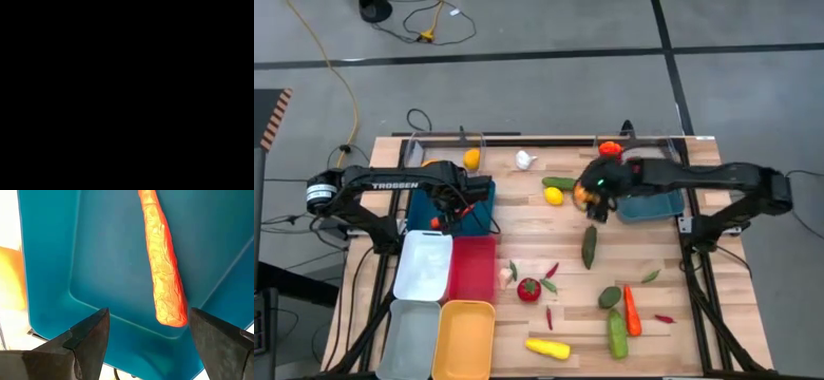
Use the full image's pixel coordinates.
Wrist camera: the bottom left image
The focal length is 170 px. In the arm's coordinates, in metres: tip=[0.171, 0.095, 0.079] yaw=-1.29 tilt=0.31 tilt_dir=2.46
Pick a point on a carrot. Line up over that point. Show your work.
Carrot: pixel (163, 269)
Going straight down, the gripper lands at: (161, 274)
Error right in the picture ~ 0.001 m
Error up in the picture ~ 0.005 m
Picture right, in the arm's axes = (cos(yaw), sin(yaw)) = (cos(-1.29), sin(-1.29)) = (0.277, -0.961)
Picture up, in the arm's axes = (-sin(yaw), cos(yaw)) = (0.961, 0.277)
Move = error right * picture right + error up * picture up = 0.001 * (0.277, -0.961) + 0.005 * (0.961, 0.277) = (0.005, 0.000) m
Goal = tip + move = (0.171, 0.095) + (0.005, 0.000) = (0.176, 0.095) m
Length of the move = sqrt(0.005**2 + 0.000**2) = 0.005 m
Already lined up (within 0.02 m)? 0.005 < 0.02, so yes
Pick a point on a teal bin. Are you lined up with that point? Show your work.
Teal bin: pixel (95, 253)
Going straight down, the gripper lands at: (161, 274)
Error right in the picture ~ -0.081 m
Error up in the picture ~ 0.005 m
Picture right, in the arm's axes = (cos(yaw), sin(yaw)) = (cos(-1.29), sin(-1.29)) = (0.277, -0.961)
Picture up, in the arm's axes = (-sin(yaw), cos(yaw)) = (0.961, 0.277)
Move = error right * picture right + error up * picture up = -0.081 * (0.277, -0.961) + 0.005 * (0.961, 0.277) = (-0.018, 0.079) m
Goal = tip + move = (0.171, 0.095) + (-0.018, 0.079) = (0.153, 0.174) m
Length of the move = sqrt((-0.018)**2 + 0.079**2) = 0.081 m
Lined up (within 0.02 m)? 0.081 >= 0.02, so no
